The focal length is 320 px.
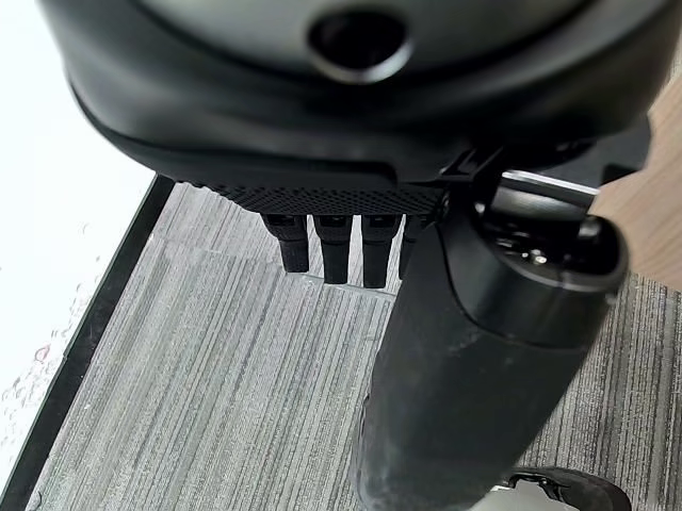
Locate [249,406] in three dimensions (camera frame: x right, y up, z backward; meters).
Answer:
(-0.165, -0.217, -0.506)

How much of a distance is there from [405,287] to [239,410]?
524 mm

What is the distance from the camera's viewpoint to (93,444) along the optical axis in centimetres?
52.7

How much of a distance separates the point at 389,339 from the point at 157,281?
654mm

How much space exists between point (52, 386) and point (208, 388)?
272mm

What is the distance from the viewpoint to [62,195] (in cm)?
52.5

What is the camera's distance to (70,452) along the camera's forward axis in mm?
528

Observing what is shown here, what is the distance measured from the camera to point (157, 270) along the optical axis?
616 mm

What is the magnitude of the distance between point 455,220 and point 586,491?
49.2cm

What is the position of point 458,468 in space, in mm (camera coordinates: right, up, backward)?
(23, -44, -71)

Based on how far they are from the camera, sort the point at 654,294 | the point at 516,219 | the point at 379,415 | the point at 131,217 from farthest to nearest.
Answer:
the point at 131,217 > the point at 654,294 > the point at 379,415 > the point at 516,219

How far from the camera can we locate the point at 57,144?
0.507 metres

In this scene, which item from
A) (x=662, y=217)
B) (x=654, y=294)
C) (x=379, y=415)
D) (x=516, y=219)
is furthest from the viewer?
(x=654, y=294)

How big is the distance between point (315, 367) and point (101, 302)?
0.417 meters

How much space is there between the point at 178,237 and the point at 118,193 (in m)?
0.132

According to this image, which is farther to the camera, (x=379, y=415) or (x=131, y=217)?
(x=131, y=217)

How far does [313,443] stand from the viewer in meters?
0.474

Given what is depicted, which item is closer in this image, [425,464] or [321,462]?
[425,464]

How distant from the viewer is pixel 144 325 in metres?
0.582

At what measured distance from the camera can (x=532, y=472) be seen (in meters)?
0.409

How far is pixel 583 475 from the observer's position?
401mm

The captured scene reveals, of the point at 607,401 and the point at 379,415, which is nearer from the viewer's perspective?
the point at 379,415

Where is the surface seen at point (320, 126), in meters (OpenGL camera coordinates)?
(-0.006, 0.023, -0.052)
